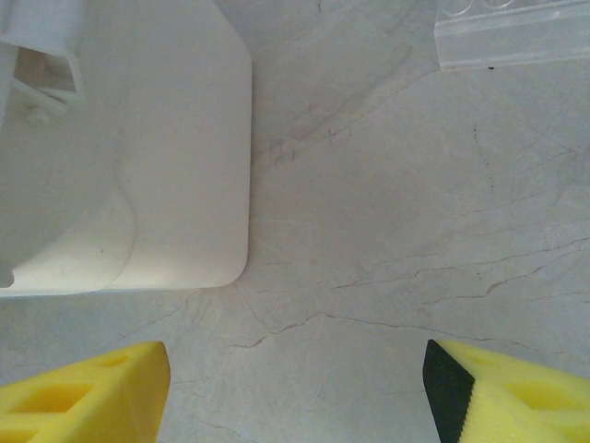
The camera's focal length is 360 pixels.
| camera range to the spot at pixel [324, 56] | 25.5 centimetres. |
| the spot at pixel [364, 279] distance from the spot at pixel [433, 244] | 4.3 centimetres. |
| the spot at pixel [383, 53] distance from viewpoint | 23.4 centimetres. |
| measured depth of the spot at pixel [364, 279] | 20.8 centimetres. |
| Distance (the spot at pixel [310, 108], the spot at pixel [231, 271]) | 12.3 centimetres. |
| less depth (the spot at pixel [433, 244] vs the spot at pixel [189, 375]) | The spot at pixel [433, 244]. |
